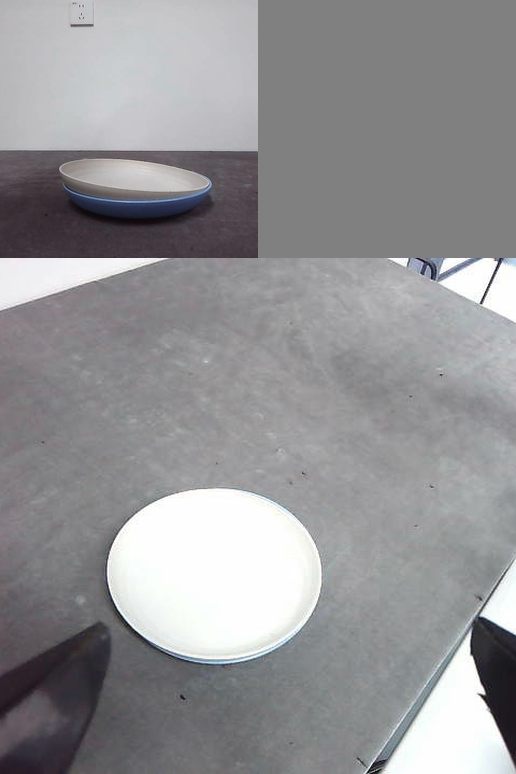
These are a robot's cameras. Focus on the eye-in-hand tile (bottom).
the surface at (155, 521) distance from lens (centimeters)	51.9
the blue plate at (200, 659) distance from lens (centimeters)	43.8
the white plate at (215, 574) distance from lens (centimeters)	49.9
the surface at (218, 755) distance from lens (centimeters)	39.8
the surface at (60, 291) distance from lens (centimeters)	81.4
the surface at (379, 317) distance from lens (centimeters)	87.1
